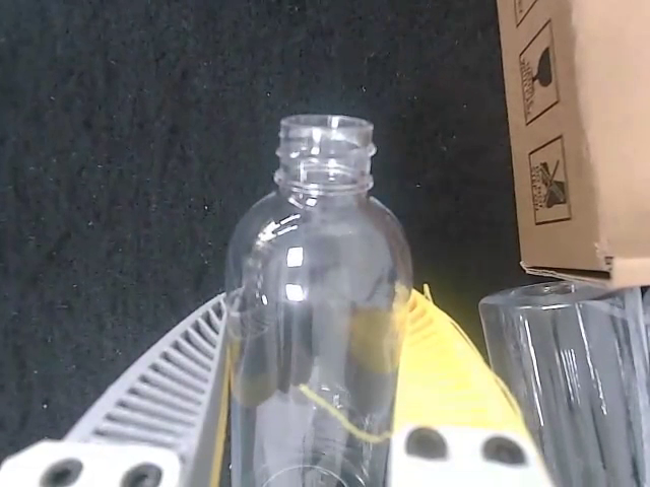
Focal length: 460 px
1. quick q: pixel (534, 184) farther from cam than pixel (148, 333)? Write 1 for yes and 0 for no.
0
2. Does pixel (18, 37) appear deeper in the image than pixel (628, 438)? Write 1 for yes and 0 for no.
1
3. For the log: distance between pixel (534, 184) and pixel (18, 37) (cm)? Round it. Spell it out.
twenty centimetres
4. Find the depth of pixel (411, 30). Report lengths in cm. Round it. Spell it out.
seventeen centimetres
